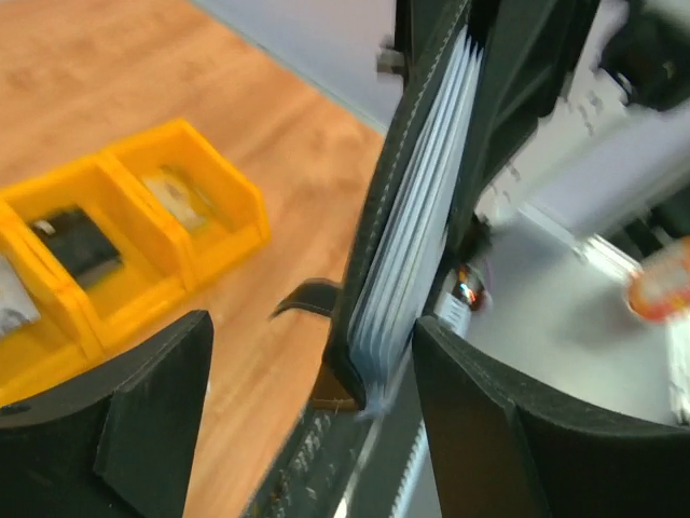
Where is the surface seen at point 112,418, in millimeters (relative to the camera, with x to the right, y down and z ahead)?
(-39, 26, 74)

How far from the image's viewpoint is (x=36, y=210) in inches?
18.39

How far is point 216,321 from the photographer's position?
1.736ft

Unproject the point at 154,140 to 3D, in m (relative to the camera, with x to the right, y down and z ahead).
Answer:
(-0.230, -0.142, 0.546)

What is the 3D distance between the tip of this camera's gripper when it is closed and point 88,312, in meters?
0.345

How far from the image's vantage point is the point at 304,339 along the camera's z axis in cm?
56.7

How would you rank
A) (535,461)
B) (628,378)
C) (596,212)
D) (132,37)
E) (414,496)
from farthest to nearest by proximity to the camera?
(596,212) > (628,378) > (132,37) > (414,496) > (535,461)

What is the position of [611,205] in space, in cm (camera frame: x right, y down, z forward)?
(47.8, -9.6, 86.9)

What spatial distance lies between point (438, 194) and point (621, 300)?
89.5 centimetres

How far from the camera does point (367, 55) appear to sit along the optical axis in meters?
0.860

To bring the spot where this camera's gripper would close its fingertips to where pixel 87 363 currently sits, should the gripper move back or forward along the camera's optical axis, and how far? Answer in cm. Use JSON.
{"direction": "forward", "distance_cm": 27.3}

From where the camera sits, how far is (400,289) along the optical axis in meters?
0.116

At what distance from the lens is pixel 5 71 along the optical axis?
0.589m

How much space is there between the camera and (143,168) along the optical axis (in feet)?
1.859

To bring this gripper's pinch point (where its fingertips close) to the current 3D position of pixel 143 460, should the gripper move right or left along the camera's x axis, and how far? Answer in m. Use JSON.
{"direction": "left", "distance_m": 0.028}

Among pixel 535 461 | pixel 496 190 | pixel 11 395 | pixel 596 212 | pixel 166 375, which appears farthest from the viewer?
pixel 596 212

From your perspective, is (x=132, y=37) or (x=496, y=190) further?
(x=132, y=37)

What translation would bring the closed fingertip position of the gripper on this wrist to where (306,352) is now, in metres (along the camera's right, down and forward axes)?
(-0.036, 0.092, 0.409)

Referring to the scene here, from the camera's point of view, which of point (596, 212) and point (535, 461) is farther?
point (596, 212)

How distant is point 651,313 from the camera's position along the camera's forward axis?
2.773 ft

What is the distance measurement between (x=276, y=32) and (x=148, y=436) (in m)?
0.942

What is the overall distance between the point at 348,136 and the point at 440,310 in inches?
13.34

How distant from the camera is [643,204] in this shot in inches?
32.87

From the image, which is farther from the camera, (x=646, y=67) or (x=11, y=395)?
(x=646, y=67)

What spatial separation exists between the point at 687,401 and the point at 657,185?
36.1cm

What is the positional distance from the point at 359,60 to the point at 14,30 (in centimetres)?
55.6

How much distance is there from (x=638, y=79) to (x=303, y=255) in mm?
413
